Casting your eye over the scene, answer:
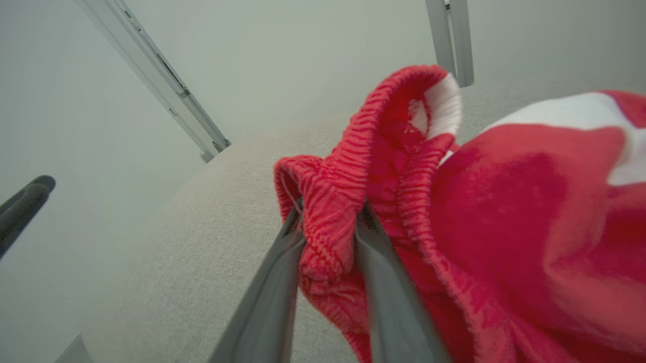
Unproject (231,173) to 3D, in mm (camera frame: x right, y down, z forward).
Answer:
(-170, -14, 458)

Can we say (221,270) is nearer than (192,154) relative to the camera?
Yes

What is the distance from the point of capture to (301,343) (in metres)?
0.179

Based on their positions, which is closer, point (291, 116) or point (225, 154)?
point (225, 154)

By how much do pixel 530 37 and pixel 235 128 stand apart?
106.1 centimetres

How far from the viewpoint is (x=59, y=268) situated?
76.3 cm

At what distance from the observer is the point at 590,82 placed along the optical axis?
0.252m

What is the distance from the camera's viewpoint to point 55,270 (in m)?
0.754

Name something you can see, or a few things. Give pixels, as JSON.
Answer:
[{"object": "garment", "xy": [505, 201]}, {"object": "ribbed red waistband", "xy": [332, 222]}]

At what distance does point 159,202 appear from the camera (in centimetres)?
102.7

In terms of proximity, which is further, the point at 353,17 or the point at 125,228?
the point at 125,228

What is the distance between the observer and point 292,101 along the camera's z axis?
891 millimetres

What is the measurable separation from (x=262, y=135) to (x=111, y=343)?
0.427 m

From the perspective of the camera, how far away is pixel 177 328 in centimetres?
24.7

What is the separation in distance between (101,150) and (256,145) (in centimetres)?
74.0

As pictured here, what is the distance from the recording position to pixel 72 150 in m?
0.801

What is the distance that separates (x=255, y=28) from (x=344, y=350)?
2.824ft

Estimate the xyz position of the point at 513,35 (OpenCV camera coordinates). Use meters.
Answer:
(0.391, -0.303, 0.499)
